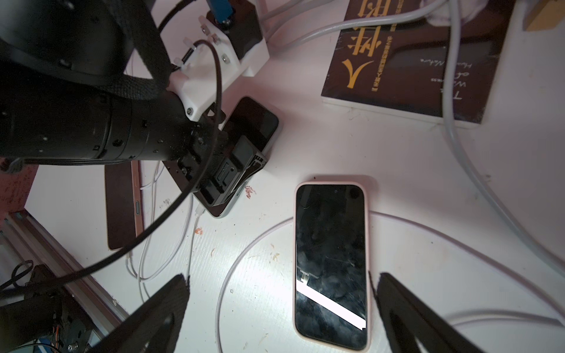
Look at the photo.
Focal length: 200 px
(1) Relative to where the hand is now, is the pink phone at column 332, row 260 left or right?
Solution: right
(2) What's the approach-axis offset to the pink phone at column 332, row 260 from the fingertips? Measure in cm. No need to be exact.
Solution: 8 centimetres
